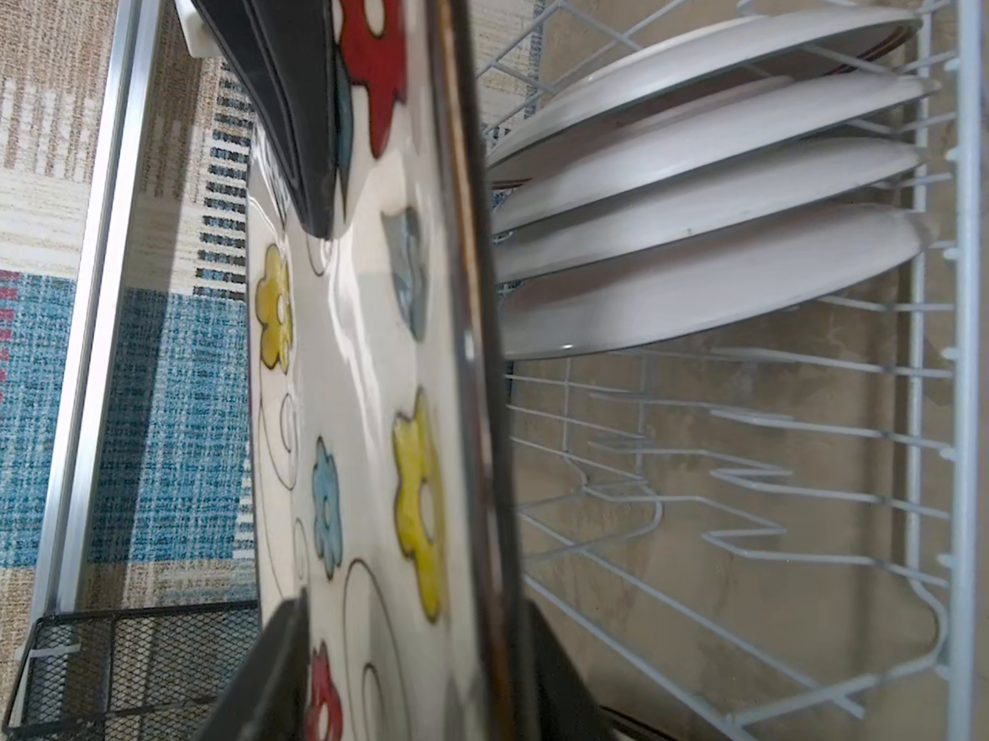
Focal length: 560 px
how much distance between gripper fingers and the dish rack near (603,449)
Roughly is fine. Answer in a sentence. The Euclidean distance from the gripper fingertips to the dish rack near (603,449) is 370 mm.
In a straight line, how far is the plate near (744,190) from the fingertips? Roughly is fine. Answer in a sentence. Distance from the claw tips to the plate near (744,190) is estimated at 151 mm.
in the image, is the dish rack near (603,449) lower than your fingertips No.
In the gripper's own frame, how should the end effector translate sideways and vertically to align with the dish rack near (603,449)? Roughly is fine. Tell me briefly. Move the gripper 146 mm right and 198 mm down.
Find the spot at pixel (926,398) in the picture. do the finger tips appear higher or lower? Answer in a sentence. The finger tips are lower in the picture.
